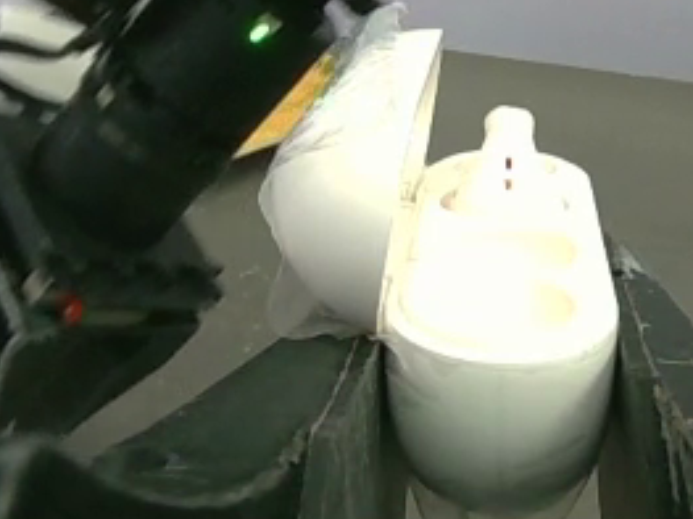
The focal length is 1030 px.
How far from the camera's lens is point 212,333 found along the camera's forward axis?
542 millimetres

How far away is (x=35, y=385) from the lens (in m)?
0.38

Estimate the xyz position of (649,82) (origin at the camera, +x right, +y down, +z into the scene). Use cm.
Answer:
(22.7, -13.2, 74.3)

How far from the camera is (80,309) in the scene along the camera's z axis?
1.181 feet

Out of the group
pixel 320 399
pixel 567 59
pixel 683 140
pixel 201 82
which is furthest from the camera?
pixel 567 59

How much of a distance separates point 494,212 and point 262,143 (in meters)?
0.55

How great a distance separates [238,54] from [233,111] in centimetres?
2.3

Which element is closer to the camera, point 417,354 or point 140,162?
point 417,354

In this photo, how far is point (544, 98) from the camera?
735mm

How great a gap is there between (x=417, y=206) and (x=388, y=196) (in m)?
0.02

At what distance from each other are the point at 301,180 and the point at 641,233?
0.51 metres

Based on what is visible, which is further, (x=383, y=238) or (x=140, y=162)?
(x=140, y=162)

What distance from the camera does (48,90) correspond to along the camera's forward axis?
1.362ft

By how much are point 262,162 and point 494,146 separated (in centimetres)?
55.9

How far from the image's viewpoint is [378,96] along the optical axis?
11.9cm

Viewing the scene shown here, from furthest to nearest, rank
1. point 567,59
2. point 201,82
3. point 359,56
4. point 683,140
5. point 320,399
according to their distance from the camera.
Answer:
point 567,59 > point 683,140 > point 201,82 > point 359,56 > point 320,399

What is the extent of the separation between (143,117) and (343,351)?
0.26 meters

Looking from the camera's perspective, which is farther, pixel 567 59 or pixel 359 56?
pixel 567 59

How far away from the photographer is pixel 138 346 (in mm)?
393

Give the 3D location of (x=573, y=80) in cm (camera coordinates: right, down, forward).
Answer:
(17.1, -13.5, 75.8)

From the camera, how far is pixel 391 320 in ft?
0.34

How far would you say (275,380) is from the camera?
9.7cm

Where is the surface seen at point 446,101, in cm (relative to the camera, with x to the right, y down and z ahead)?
(7.3, -11.5, 74.3)
